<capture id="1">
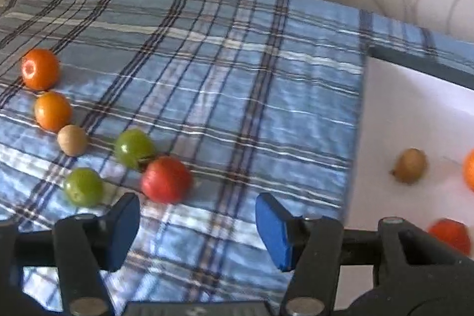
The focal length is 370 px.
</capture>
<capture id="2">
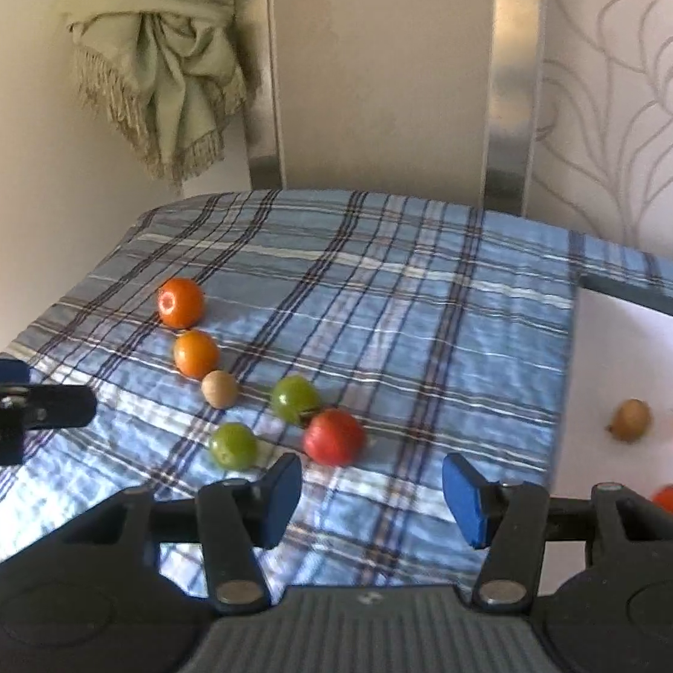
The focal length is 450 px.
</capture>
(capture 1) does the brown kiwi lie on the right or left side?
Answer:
right
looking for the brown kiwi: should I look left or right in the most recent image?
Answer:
right
